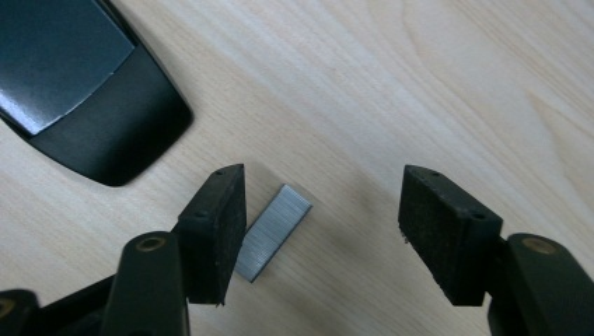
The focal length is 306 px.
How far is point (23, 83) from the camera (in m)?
0.094
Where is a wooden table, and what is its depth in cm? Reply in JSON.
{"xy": [433, 84], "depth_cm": 12.3}
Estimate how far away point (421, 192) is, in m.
0.083
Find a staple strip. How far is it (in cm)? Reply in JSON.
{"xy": [273, 231], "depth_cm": 11.2}
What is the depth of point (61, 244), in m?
0.108
